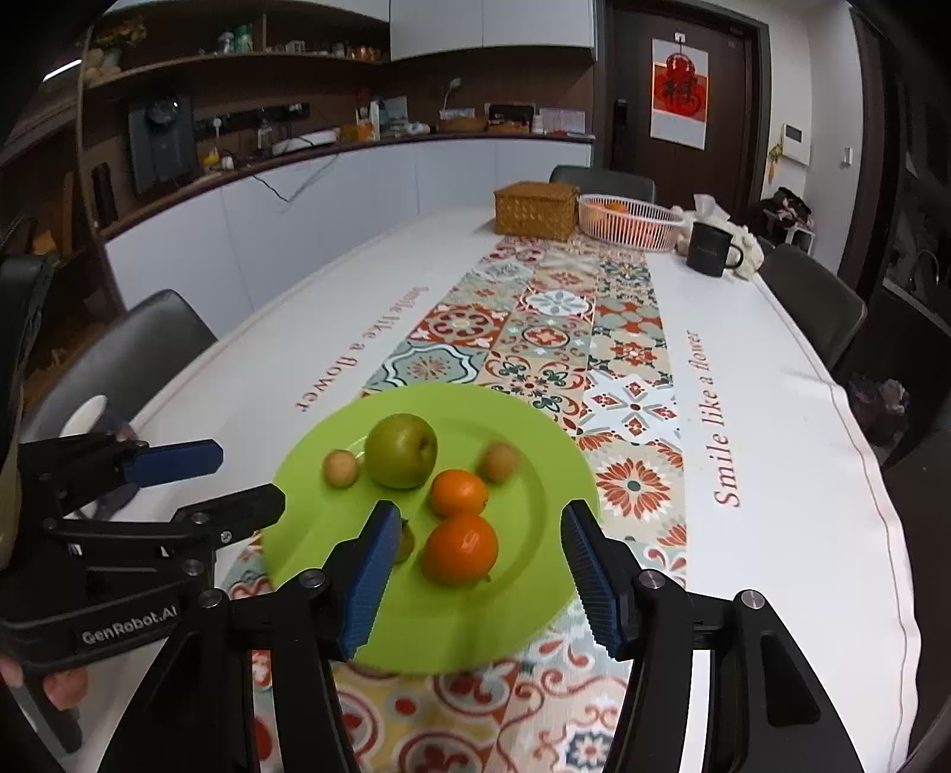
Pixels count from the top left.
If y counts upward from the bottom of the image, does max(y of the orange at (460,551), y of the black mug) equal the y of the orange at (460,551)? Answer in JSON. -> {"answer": "no"}
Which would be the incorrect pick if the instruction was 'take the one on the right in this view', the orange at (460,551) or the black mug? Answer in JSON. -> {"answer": "the orange"}
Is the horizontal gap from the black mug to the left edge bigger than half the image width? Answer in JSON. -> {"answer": "yes"}
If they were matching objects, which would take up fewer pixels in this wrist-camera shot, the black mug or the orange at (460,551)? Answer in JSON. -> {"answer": "the black mug"}
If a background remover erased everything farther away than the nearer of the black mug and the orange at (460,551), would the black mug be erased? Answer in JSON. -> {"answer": "yes"}
